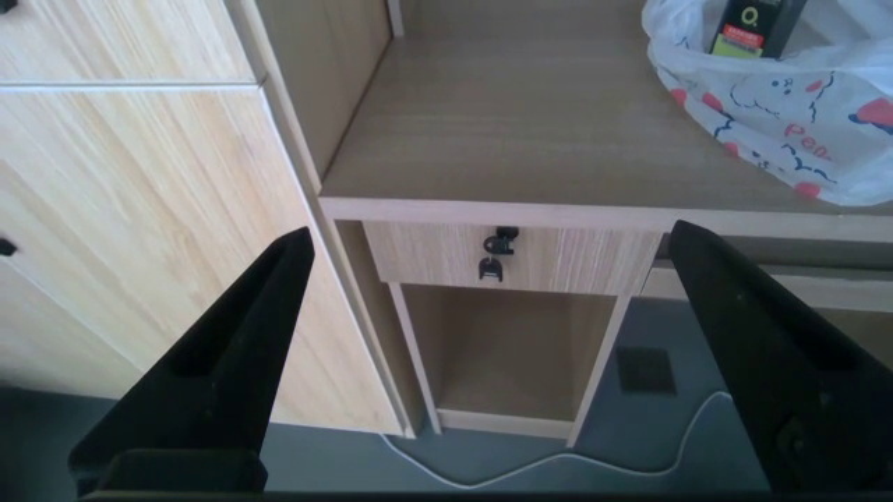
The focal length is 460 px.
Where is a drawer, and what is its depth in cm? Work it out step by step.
Position in the image: (568, 260)
Opposite edges: (373, 253), (650, 263)
Size in the image = √((650 - 373)² + (263 - 253)²) = 277 px
Physical size ≈ 27.1 cm
Depth = focal length · physical size / size in the image = 460 · 27.1 / 277 = 45.0 cm
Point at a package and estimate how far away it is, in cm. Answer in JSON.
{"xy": [796, 110], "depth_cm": 34.4}
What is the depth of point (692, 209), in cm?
36.2
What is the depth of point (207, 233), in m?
0.452
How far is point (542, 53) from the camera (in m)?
0.526
